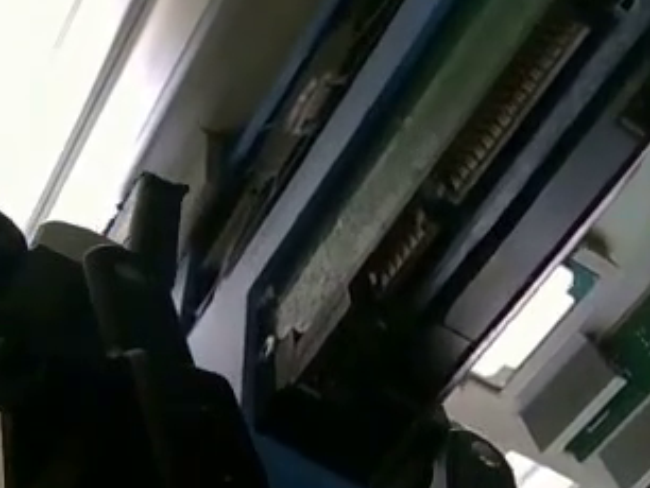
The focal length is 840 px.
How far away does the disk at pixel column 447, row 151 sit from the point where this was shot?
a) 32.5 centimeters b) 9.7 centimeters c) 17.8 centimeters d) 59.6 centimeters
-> b
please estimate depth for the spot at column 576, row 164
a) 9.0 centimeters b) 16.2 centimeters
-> a
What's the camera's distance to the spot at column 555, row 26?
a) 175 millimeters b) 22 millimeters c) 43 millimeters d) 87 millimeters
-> d
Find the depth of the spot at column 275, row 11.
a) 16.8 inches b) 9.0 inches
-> b
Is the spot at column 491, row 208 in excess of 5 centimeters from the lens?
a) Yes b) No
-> a
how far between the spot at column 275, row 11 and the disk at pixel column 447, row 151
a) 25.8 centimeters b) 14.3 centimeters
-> b
